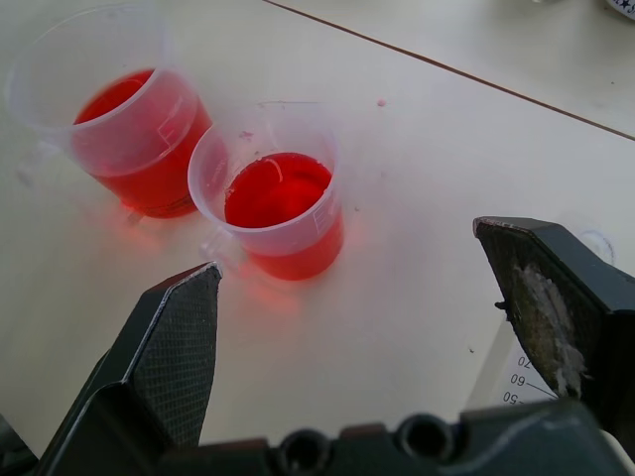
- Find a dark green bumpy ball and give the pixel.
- Dark green bumpy ball not found
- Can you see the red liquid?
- Yes
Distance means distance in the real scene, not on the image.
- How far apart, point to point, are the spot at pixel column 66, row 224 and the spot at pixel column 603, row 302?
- 31.2 centimeters
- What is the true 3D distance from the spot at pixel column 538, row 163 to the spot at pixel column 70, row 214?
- 33.6 centimeters
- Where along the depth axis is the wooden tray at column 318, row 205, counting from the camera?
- Wooden tray not found
